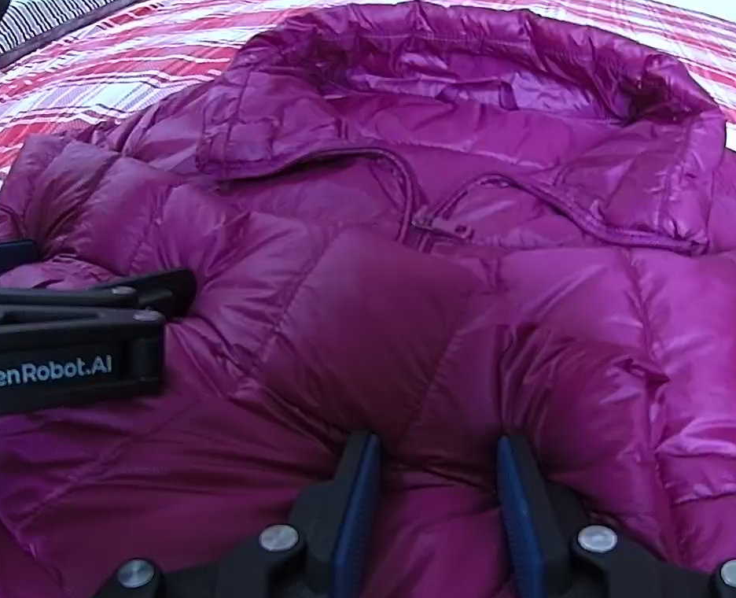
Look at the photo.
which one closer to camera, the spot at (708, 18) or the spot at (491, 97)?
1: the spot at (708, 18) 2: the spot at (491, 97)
2
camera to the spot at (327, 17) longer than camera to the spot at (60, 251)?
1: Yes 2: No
1
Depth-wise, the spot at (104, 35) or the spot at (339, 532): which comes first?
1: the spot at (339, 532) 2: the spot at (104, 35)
1
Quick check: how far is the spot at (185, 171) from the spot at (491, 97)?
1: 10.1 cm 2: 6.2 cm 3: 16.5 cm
3
